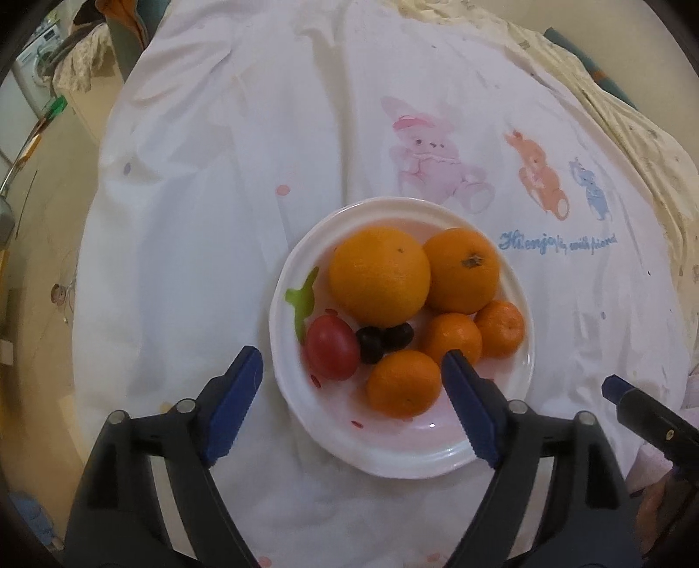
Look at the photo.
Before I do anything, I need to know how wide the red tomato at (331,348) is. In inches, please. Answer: 1.2
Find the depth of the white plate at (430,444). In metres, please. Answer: 0.151
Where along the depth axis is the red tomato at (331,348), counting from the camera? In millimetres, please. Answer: 147
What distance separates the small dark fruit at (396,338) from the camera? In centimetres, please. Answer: 16.6
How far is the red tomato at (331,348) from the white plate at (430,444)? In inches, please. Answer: 3.8
